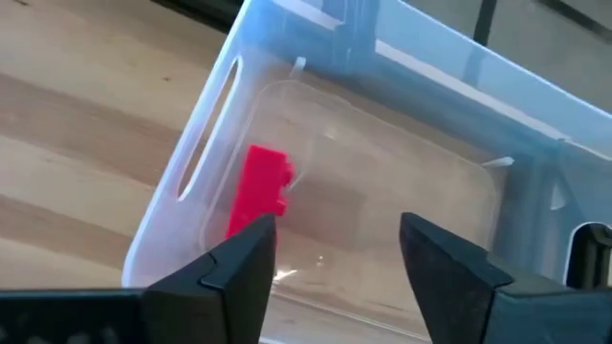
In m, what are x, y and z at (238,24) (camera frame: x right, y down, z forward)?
(-0.024, -0.049, 0.102)

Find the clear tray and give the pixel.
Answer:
[382, 143]

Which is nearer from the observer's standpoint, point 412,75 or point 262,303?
point 262,303

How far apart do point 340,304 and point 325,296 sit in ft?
0.034

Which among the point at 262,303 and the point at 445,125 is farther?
the point at 445,125

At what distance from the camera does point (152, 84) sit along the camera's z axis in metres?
0.169

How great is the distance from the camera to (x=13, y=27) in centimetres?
15.6

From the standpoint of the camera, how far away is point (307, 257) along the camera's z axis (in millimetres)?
178

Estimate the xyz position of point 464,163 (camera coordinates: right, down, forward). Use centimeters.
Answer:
(10.5, -0.7, 21.4)

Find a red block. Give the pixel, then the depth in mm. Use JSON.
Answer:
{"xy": [256, 191], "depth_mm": 142}

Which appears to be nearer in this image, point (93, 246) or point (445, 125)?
point (93, 246)

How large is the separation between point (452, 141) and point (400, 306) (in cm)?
11.4

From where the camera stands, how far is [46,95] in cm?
15.5

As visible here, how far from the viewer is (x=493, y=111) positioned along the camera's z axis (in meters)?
0.180

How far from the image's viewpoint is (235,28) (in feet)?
0.333

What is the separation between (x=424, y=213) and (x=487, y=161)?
64 mm

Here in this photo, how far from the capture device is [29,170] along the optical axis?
0.149 metres

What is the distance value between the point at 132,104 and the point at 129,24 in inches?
1.82

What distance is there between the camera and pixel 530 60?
0.245m
